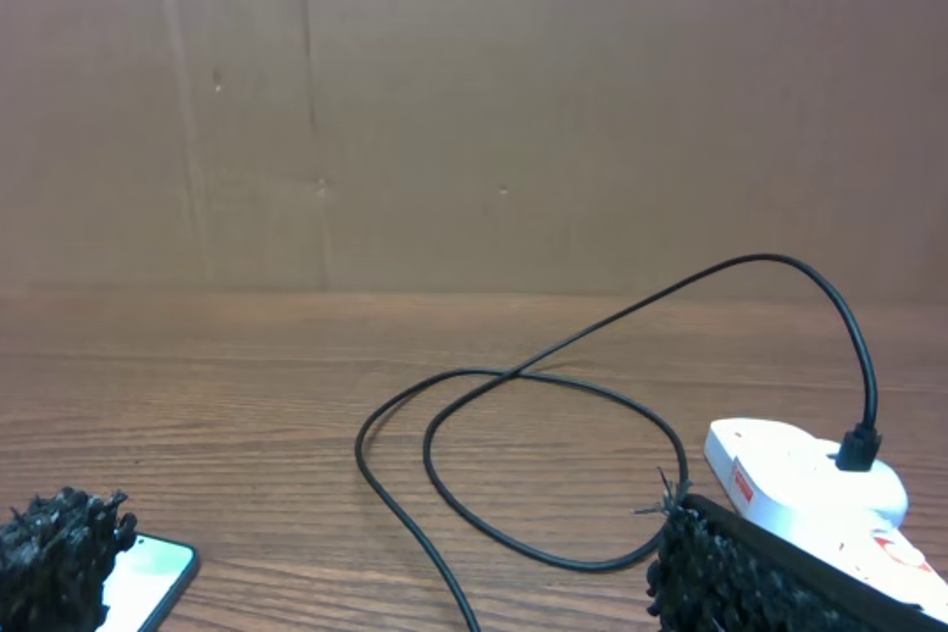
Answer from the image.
**If I wanted my jaws lined up with the phone, how far would I slide sideways in m? Count left as positive.**
0.129

**Which vertical adjustment, up or down in the camera picture, aims the jaws straight at the phone?**
down

**How much more forward travel do the fingers need to be level with the phone in m?**
0.140

**Please report the left/right offset of the connector from the gripper. Measure in m. Use signs: + is left.**
-0.225

**Tool tip moves 0.2 metres along its heading. Still short of the connector afterwards?**
No

